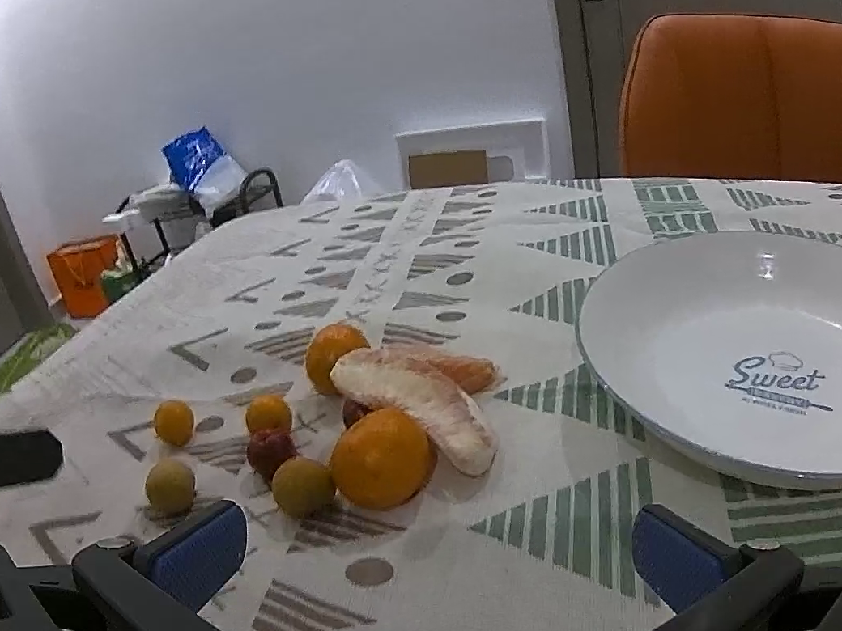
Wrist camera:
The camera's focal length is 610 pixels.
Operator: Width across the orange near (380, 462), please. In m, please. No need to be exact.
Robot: About 0.04 metres across.
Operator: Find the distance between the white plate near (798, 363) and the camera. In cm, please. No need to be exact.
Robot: The depth is 28 centimetres.
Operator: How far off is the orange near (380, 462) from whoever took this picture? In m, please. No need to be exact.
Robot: 0.24 metres, roughly.
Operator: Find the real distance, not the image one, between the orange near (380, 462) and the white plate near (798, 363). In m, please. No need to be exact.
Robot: It's about 0.22 metres.
